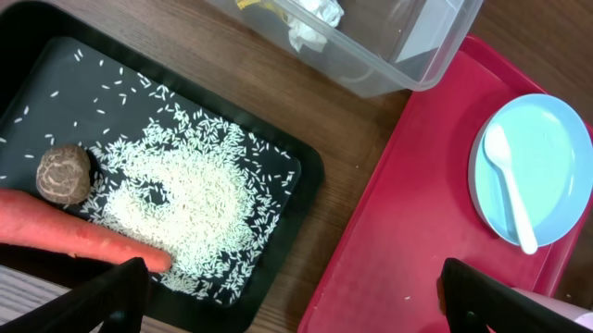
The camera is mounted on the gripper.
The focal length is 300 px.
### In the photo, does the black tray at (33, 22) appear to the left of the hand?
yep

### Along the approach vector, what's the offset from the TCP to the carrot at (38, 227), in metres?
about 0.11 metres

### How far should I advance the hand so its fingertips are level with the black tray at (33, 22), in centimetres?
about 19 centimetres

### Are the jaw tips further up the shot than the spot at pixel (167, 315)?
yep

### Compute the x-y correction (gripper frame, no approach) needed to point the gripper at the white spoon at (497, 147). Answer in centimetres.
right 24 centimetres and down 6 centimetres

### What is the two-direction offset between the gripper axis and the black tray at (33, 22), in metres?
left 0.20 metres and up 0.07 metres

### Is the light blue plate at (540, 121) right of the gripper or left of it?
right

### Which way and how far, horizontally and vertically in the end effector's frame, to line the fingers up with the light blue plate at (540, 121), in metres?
right 0.31 metres and down 0.04 metres

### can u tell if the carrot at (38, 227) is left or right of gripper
left

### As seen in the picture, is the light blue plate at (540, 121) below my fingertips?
nope

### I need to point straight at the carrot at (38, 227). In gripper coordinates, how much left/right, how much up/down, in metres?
left 0.20 metres and down 0.07 metres

